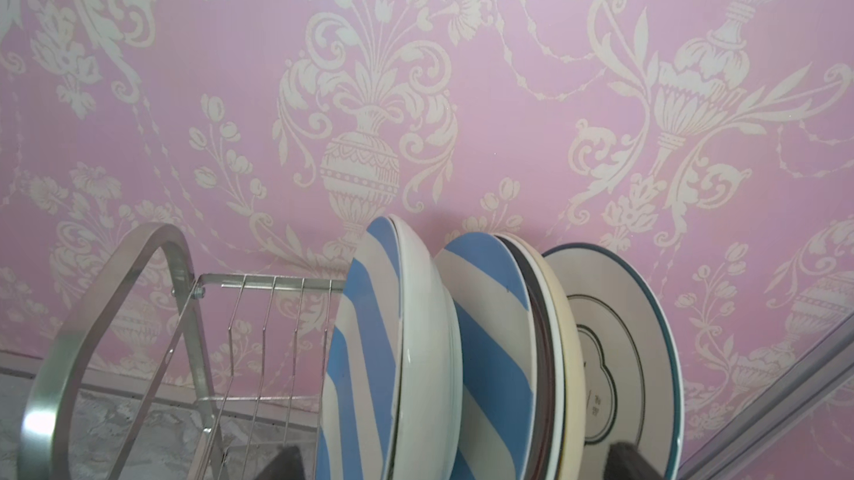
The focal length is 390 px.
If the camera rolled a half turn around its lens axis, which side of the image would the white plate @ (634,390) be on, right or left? left
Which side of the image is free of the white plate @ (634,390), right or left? left
